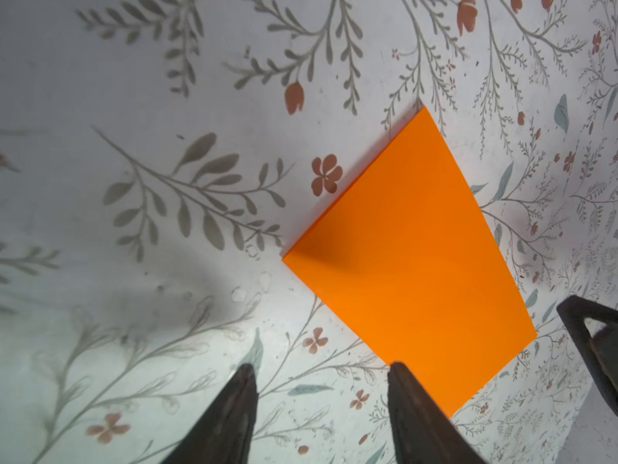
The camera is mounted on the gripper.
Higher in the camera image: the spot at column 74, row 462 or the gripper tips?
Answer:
The gripper tips.
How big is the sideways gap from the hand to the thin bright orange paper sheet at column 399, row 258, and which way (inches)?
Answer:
1.7 in right.
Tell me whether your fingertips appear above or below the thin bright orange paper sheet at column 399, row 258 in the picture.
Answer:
Below.
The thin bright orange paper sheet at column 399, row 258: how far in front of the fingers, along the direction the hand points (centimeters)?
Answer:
6.2 cm.
